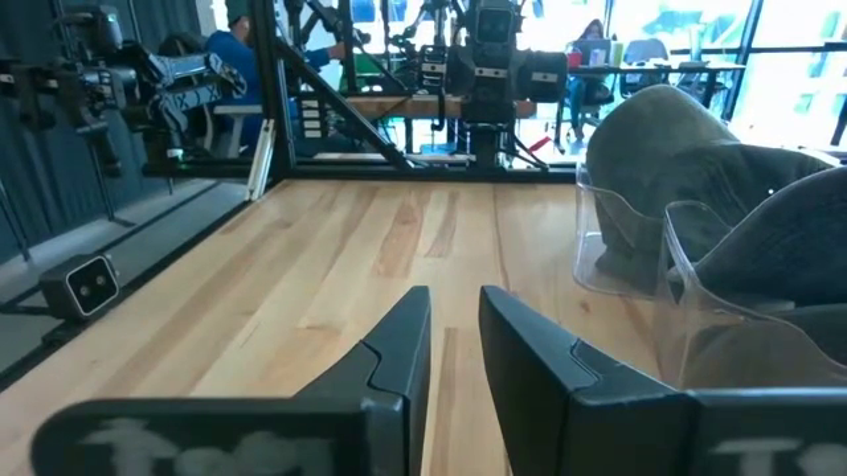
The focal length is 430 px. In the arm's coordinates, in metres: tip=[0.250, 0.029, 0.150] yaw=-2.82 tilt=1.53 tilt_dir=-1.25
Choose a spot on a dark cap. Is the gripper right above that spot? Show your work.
Dark cap: pixel (781, 251)
Where the gripper would land: below the picture
Gap right in the picture: about 0.170 m
Gap up in the picture: about 0.102 m
Picture right, in the arm's axes = (cos(yaw), sin(yaw)) = (cos(-2.82), sin(-2.82)) = (-0.949, -0.316)
Picture up, in the arm's axes = (-sin(yaw), cos(yaw)) = (0.316, -0.949)
Move = gap right * picture right + gap up * picture up = 0.170 * (-0.949, -0.316) + 0.102 * (0.316, -0.949) = (-0.129, -0.151) m
Goal = tip + move = (0.250, 0.029) + (-0.129, -0.151) = (0.121, -0.122) m
Distance to move = sqrt((-0.129)^2 + (-0.151)^2) = 0.199 m
Lined up (within 0.02 m)? 0.199 >= 0.02, so no
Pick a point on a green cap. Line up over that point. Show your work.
Green cap: pixel (663, 146)
Where the gripper would land: below the picture
Gap right in the picture: about 0.226 m
Gap up in the picture: about 0.330 m
Picture right, in the arm's axes = (cos(yaw), sin(yaw)) = (cos(-2.82), sin(-2.82)) = (-0.949, -0.316)
Picture up, in the arm's axes = (-sin(yaw), cos(yaw)) = (0.316, -0.949)
Move = gap right * picture right + gap up * picture up = 0.226 * (-0.949, -0.316) + 0.330 * (0.316, -0.949) = (-0.110, -0.385) m
Goal = tip + move = (0.250, 0.029) + (-0.110, -0.385) = (0.140, -0.356) m
Distance to move = sqrt((-0.110)^2 + (-0.385)^2) = 0.400 m
Lined up before the move (within 0.02 m)? 0.400 >= 0.02, so no
